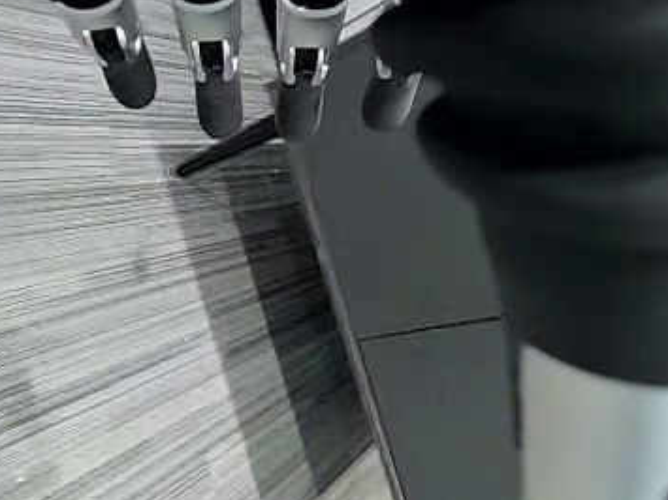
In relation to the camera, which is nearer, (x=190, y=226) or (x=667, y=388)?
(x=667, y=388)

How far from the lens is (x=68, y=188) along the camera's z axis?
2.447 ft

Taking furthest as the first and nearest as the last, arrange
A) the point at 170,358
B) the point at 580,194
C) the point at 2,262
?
1. the point at 170,358
2. the point at 2,262
3. the point at 580,194

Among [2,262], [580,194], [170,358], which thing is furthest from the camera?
[170,358]

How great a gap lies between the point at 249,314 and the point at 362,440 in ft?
1.300

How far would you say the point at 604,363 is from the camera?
0.068 m

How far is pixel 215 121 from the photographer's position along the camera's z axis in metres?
0.185

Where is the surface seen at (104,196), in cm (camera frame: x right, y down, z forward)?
(-32.3, -7.5, 79.3)

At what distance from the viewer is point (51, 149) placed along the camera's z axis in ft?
2.414

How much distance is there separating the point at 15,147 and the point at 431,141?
753 millimetres

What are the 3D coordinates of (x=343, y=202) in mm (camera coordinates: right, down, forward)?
(10, -62, 754)

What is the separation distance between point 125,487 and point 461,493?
0.416 m

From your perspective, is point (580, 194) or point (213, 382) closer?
point (580, 194)

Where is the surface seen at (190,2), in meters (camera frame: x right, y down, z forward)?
(-0.031, -0.053, 0.122)

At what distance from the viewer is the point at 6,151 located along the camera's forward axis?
0.681m

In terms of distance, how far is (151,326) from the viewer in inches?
32.54

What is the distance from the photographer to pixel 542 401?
7.9 cm

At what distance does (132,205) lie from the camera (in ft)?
2.736

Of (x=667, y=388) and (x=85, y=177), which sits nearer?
(x=667, y=388)

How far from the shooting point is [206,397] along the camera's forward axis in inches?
34.93

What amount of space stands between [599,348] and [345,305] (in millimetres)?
722

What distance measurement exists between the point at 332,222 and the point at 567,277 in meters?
0.709

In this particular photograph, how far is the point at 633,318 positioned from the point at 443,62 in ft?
0.104
